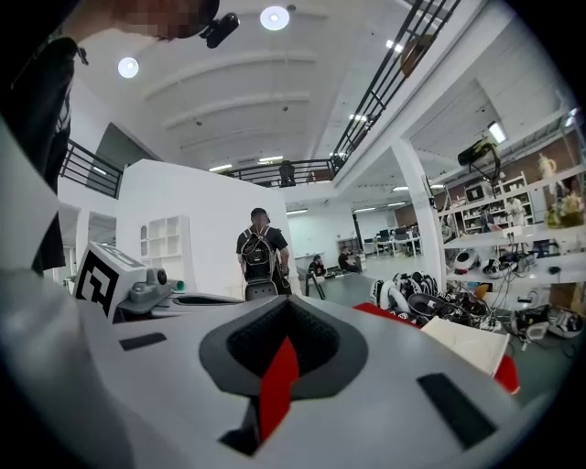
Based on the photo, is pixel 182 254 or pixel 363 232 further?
pixel 363 232

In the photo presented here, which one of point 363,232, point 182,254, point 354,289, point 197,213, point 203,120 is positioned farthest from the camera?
point 363,232

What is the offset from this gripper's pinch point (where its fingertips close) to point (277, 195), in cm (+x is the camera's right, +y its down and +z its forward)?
(-23.2, -63.9, 221.1)

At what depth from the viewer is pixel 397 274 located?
1.739 meters

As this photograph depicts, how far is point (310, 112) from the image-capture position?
4267 mm

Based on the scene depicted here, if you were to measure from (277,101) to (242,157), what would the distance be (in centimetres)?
341.8

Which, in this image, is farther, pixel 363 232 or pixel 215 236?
pixel 363 232

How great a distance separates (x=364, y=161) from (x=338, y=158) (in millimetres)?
1681

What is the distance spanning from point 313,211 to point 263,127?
3.988m

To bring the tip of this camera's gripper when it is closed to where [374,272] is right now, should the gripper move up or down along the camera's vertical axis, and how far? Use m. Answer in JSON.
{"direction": "down", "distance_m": 1.255}

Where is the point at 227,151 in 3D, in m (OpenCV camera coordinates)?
(-3.052, -3.715, 5.724)

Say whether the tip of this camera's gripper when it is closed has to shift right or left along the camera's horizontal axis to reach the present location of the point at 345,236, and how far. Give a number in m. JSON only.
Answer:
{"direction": "right", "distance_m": 2.001}

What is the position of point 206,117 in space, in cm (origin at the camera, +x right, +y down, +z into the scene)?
(-302.6, -397.8, 363.6)

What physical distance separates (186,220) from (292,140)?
5.823m

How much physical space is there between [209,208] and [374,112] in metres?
3.761

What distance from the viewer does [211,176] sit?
2.236m

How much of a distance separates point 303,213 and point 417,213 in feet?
12.283

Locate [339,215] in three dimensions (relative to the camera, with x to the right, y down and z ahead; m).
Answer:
(1.796, -0.537, 5.083)

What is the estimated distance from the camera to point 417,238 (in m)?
4.368

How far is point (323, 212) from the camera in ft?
16.635

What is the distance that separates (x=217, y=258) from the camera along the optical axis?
205.9cm

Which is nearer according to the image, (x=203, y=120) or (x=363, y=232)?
(x=203, y=120)

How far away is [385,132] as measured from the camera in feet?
5.634

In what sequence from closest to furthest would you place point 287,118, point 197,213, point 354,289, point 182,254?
1. point 182,254
2. point 197,213
3. point 354,289
4. point 287,118

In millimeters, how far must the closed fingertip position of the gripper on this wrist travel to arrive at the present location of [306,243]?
4758

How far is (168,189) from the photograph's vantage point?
6.814ft

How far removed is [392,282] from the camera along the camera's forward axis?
158.0cm
